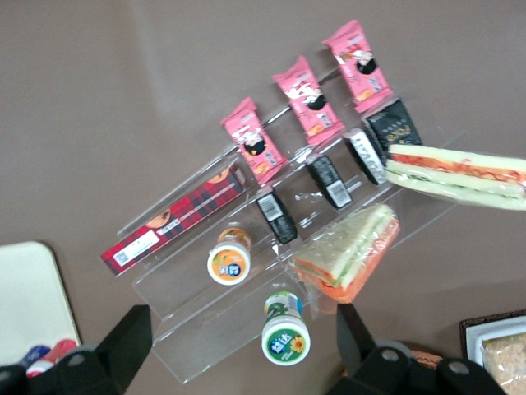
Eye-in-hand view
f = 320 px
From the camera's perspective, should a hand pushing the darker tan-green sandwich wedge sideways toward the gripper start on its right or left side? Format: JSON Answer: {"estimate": "right"}
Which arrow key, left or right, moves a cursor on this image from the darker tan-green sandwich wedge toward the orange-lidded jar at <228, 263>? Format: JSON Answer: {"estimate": "left"}
